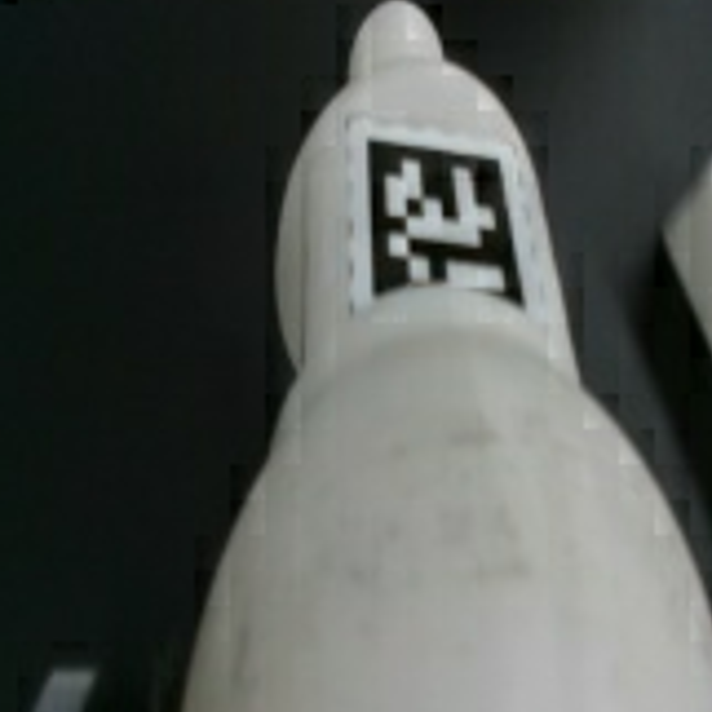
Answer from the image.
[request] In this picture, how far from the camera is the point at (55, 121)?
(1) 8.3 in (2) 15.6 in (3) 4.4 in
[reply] (1)
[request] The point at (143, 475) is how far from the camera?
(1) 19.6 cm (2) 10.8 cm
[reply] (1)
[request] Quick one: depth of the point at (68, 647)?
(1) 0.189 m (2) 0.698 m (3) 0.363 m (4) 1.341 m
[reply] (1)
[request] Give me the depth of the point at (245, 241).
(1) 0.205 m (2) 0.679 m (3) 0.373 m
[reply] (1)
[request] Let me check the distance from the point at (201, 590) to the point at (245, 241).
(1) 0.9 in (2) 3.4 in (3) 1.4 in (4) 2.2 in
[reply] (4)
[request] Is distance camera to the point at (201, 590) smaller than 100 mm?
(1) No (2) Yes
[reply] (1)
